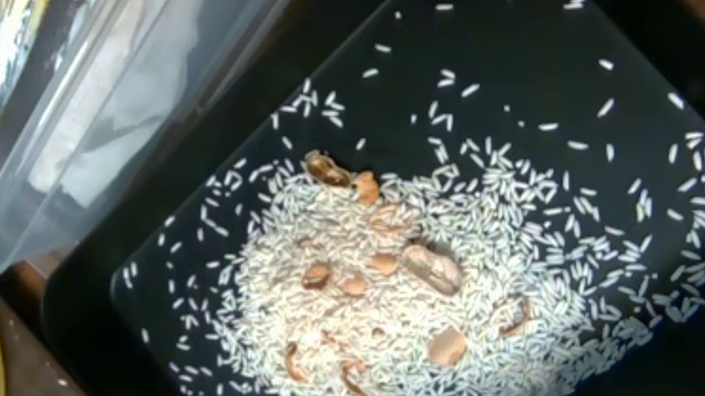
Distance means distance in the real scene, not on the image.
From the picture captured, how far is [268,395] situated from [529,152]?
159 millimetres

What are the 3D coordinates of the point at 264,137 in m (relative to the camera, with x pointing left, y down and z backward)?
(0.039, -0.027, -0.270)

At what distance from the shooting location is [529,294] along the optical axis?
0.824ft

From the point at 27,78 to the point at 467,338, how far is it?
0.235 m

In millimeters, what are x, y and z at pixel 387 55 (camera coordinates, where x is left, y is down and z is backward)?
(-13, -57, -254)

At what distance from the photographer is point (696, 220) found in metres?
0.235

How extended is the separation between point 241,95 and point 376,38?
60 millimetres

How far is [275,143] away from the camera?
0.884 ft

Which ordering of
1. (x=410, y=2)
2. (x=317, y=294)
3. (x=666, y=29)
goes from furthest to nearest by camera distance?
(x=317, y=294) → (x=410, y=2) → (x=666, y=29)

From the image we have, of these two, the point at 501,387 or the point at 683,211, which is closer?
the point at 683,211

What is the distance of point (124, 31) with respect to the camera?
239mm

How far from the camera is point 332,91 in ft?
0.856

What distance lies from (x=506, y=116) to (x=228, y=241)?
131 millimetres

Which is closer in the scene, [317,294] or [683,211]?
[683,211]

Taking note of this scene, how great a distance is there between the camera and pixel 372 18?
0.254 metres

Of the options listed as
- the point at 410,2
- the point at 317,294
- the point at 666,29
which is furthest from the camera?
the point at 317,294

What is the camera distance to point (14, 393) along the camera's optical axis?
0.322m

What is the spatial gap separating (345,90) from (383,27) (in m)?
0.029

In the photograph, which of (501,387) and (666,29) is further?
(501,387)

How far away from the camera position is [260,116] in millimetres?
268

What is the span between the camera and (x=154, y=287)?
29.4cm

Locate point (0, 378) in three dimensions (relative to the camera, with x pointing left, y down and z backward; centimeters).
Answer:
(19.6, 10.0, -31.6)

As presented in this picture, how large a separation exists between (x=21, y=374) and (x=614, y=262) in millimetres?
301
